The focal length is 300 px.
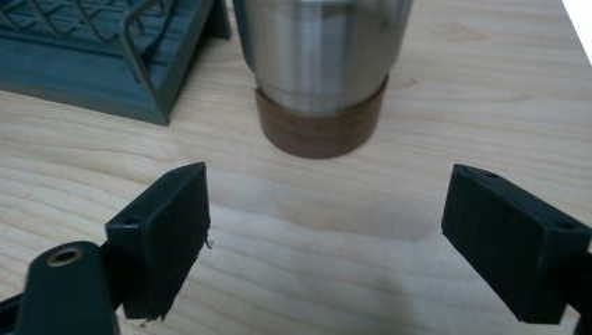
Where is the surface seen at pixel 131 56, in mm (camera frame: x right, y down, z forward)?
(-75, -51, 139)

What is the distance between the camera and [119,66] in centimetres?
17.9

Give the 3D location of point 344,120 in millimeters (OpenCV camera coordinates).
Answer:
(22, -21, 136)

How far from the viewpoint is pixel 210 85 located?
196 mm

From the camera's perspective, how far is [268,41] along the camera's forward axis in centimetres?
11.1

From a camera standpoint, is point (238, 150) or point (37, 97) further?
point (37, 97)

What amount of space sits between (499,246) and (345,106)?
8.0 centimetres

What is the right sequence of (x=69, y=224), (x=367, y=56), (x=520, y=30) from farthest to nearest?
1. (x=520, y=30)
2. (x=69, y=224)
3. (x=367, y=56)

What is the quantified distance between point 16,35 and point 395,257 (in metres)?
0.27

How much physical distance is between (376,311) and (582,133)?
0.493 ft

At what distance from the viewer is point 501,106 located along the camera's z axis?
0.17 meters

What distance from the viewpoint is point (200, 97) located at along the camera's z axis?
19.0 centimetres

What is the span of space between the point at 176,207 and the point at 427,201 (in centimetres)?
11.3

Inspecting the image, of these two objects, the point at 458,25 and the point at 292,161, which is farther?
the point at 458,25

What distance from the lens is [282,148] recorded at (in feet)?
0.52

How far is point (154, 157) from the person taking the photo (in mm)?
163

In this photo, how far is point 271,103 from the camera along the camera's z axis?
0.455 feet
